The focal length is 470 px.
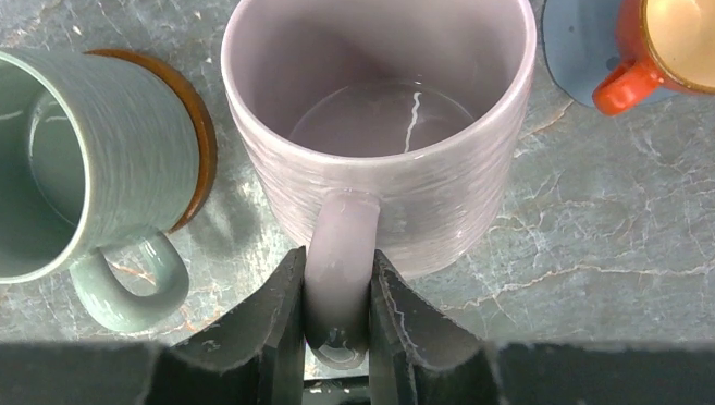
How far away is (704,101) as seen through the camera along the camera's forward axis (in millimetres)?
231

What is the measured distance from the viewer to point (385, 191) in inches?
4.70

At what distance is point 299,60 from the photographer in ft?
0.530

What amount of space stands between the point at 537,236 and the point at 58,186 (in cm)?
26.2

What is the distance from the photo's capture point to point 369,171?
113 mm

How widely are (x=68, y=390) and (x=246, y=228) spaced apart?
0.790 ft

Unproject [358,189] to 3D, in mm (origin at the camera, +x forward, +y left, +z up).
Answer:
(119, 0, 3)

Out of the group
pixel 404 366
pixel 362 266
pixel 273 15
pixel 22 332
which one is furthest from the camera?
pixel 22 332

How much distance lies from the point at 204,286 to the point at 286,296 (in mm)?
195

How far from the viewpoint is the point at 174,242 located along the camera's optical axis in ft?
0.901

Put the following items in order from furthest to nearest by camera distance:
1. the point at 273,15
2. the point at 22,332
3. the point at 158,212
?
the point at 22,332 → the point at 158,212 → the point at 273,15

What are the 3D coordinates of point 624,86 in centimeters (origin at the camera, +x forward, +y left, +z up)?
(18.5, -10.3, 4.5)

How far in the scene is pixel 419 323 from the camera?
8.6 centimetres

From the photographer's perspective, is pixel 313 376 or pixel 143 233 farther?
pixel 313 376

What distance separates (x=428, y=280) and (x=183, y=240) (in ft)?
0.472

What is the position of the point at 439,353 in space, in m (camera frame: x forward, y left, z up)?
(0.070, -0.012, -0.022)

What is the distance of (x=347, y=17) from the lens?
6.33 inches

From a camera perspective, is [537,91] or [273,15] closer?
[273,15]

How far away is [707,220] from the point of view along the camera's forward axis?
241 mm

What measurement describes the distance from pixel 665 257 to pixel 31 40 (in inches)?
14.45

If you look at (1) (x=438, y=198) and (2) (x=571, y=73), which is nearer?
(1) (x=438, y=198)

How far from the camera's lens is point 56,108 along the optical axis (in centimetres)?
24.8

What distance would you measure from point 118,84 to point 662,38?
24.7cm
